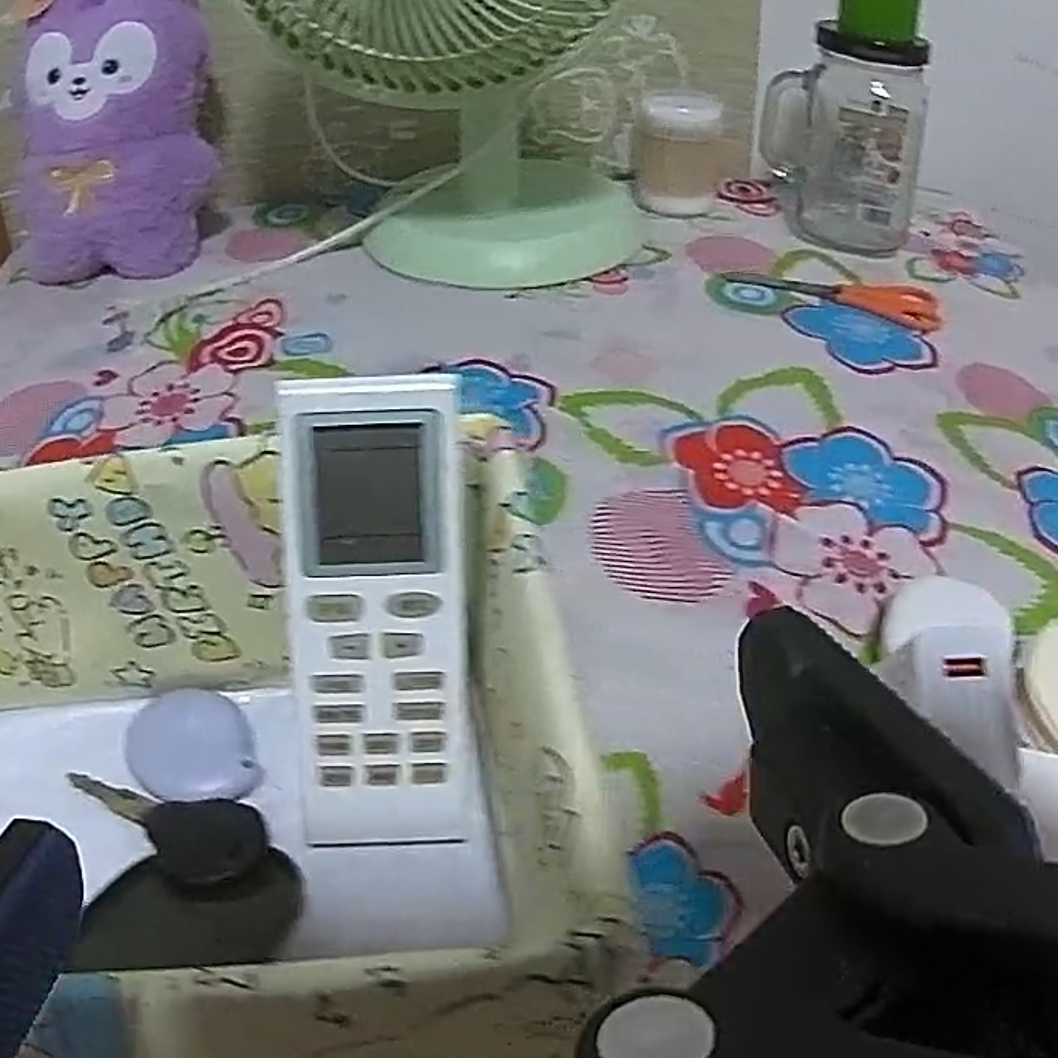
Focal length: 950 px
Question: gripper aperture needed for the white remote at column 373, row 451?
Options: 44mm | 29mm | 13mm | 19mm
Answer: 44mm

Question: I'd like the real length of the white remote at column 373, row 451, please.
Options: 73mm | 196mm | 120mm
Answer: 120mm

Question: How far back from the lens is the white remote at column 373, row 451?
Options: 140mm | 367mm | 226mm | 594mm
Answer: 226mm

